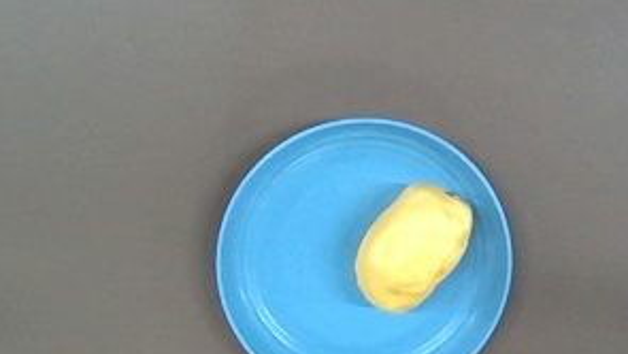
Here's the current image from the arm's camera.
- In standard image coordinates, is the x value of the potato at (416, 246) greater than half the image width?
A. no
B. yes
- B. yes
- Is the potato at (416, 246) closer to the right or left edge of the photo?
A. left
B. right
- B. right
